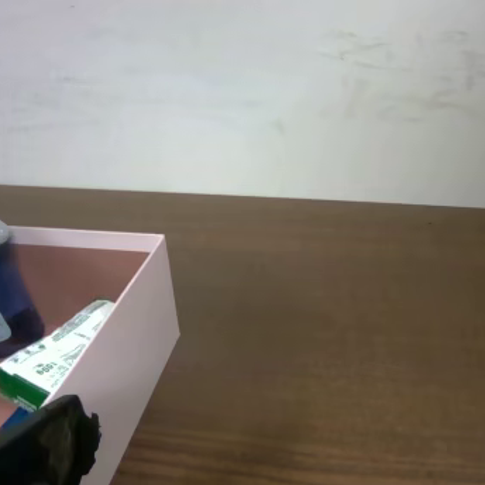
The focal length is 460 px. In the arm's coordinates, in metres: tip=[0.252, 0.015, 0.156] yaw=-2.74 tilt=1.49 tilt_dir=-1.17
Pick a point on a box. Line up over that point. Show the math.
Box: pixel (83, 267)
Where the gripper would land: below the image
Error right in the image ≈ -0.166 m
Error up in the image ≈ 0.226 m
Image right, in the arm's axes = (cos(yaw), sin(yaw)) = (cos(-2.74), sin(-2.74)) = (-0.920, -0.391)
Image up, in the arm's axes = (-sin(yaw), cos(yaw)) = (0.391, -0.920)
Move = error right × image right + error up × image up = -0.166 × (-0.920, -0.391) + 0.226 × (0.391, -0.920) = (0.241, -0.143) m
New position = tip + move = (0.252, 0.015) + (0.241, -0.143) = (0.493, -0.128) m
Distance to move = √(0.241² + (-0.143)²) = 0.280 m
Already lined up (within 0.02 m)? 0.280 ≥ 0.02, so no
